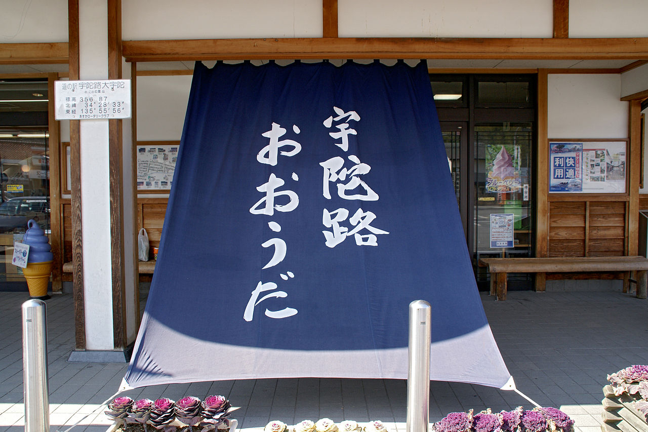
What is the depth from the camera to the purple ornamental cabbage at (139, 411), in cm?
257.0
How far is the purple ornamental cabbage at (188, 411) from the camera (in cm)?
255.7
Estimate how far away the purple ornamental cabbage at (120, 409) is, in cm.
258.4
